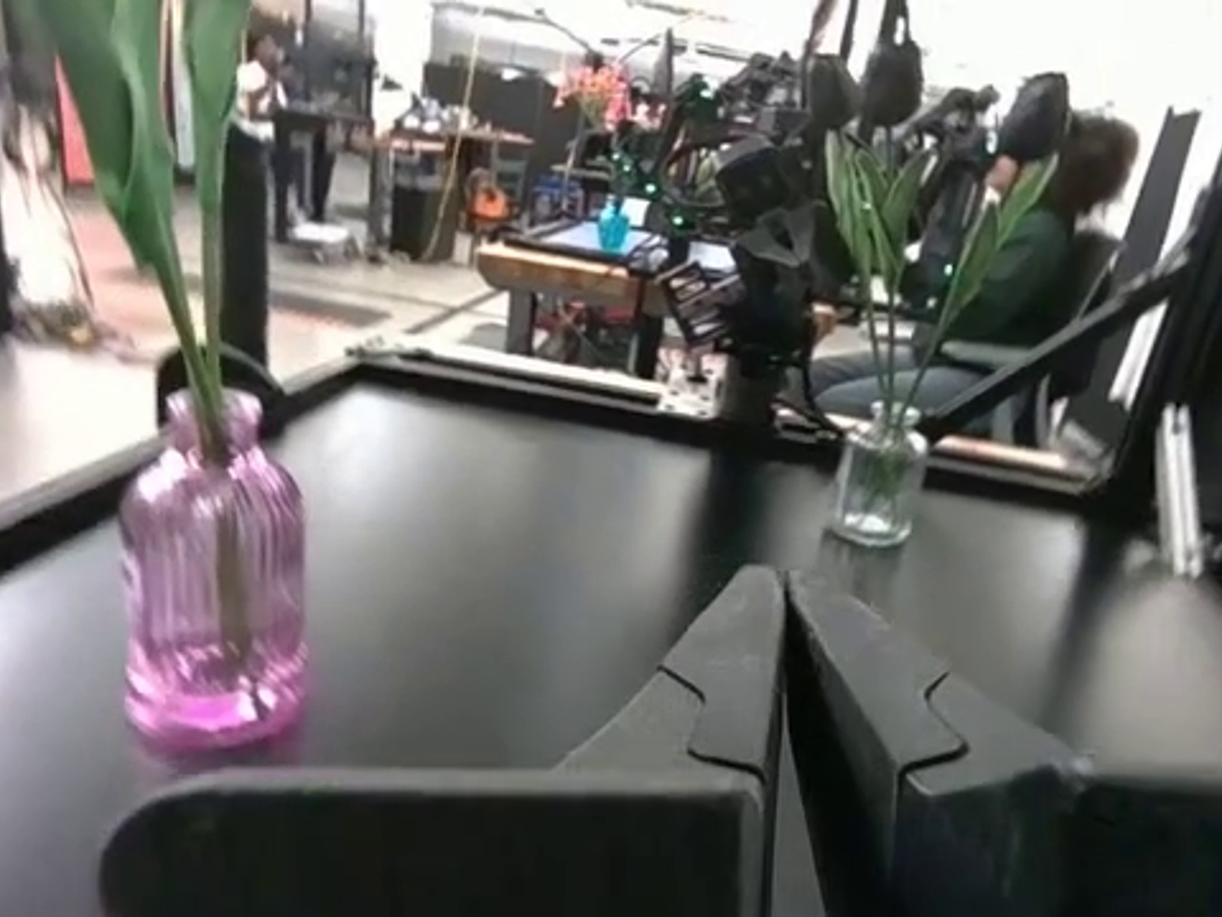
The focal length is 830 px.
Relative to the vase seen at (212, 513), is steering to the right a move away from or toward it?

away from

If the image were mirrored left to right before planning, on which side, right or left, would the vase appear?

right

